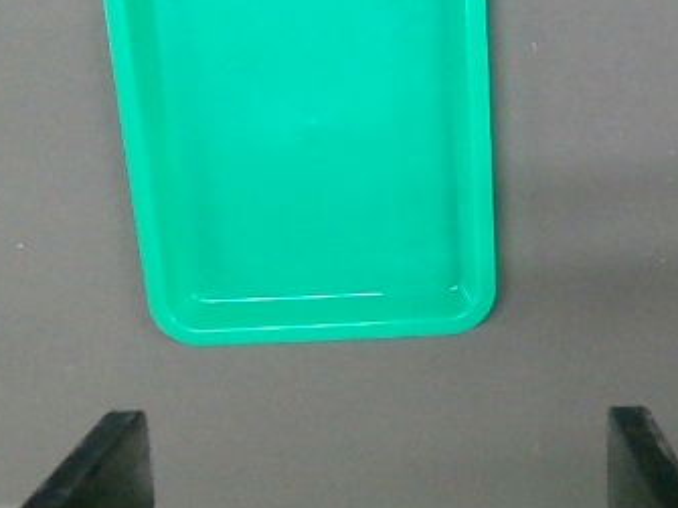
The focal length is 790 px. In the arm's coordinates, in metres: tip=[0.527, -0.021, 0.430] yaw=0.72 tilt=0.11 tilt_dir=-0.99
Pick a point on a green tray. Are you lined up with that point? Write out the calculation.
Green tray: pixel (296, 25)
Going straight down, the gripper lands at: (426, 133)
Error right in the image ≈ -0.092 m
Error up in the image ≈ 0.081 m
Image right, in the arm's axes = (cos(yaw), sin(yaw)) = (cos(0.72), sin(0.72)) = (0.752, 0.659)
Image up, in the arm's axes = (-sin(yaw), cos(yaw)) = (-0.659, 0.752)
Move = error right × image right + error up × image up = -0.092 × (0.752, 0.659) + 0.081 × (-0.659, 0.752) = (-0.123, 0.000) m
Target = tip + move = (0.527, -0.021) + (-0.123, 0.000) = (0.404, -0.021) m
Distance to move = √((-0.123)² + 0.000²) = 0.123 m
Lined up (within 0.02 m)? 0.123 ≥ 0.02, so no
